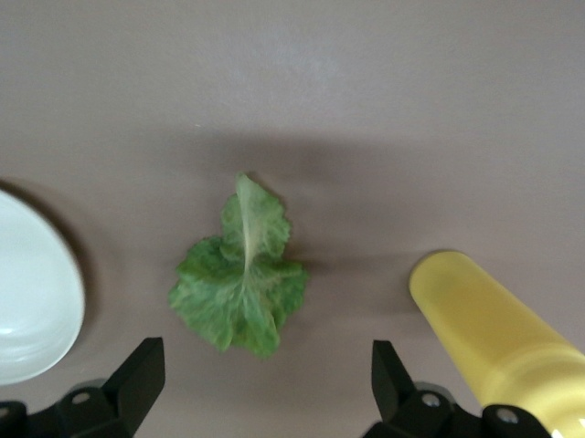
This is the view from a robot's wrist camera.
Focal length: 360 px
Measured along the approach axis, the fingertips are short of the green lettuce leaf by 0.149 m.
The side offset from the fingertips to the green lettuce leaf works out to 0.040 m to the left.
